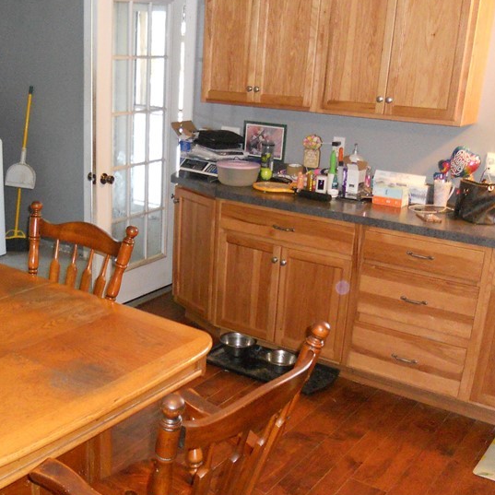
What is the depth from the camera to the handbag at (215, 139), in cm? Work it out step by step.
Opposite edges: (193, 140), (243, 141)
Real size parallel to the image plane ≈ 31.0 cm
Size in the image = sqrt((243 - 193)^2 + (141 - 140)^2) = 50 px
Focal length ≈ 740 px
Distance = focal length * real size / size in the image = 740 * 31.0 / 50 = 458.8 cm
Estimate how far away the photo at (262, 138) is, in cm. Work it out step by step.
Opposite edges: (244, 140), (286, 140)
Real size parallel to the image plane ≈ 26.0 cm
Size in the image = 286 - 244 = 42 px
Distance = focal length * real size / size in the image = 740 * 26.0 / 42 = 458.1 cm
